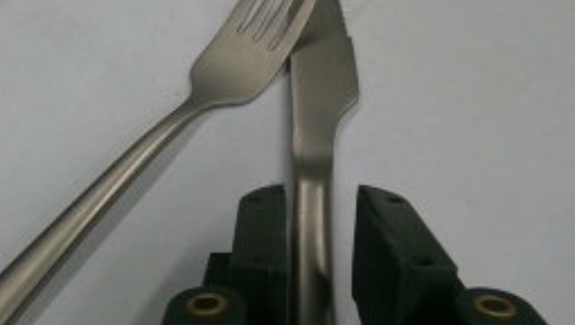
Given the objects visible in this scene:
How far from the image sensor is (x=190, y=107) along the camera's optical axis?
0.458 ft

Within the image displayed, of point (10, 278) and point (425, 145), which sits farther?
point (425, 145)

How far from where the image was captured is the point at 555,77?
0.16 metres

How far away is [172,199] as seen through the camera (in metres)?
0.13

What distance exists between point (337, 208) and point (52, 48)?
0.10 m

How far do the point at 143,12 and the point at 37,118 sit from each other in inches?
1.95

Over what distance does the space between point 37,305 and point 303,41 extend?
4.21 inches

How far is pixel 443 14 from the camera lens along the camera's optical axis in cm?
17.4

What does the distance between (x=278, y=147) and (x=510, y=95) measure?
3.07 inches

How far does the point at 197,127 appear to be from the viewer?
13.8 cm

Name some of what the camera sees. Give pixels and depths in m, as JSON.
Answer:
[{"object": "steel fork", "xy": [138, 152], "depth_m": 0.131}, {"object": "steel knife", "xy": [323, 71], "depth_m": 0.152}]

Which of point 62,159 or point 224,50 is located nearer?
point 62,159

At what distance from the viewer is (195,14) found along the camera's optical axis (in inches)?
6.36

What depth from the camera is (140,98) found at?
14.2 cm

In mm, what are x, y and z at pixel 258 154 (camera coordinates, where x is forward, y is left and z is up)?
(136, 8, 2)

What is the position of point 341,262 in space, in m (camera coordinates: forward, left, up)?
(0.105, -0.012, -0.022)

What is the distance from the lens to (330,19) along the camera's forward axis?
0.17 metres

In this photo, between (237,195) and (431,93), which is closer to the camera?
(237,195)
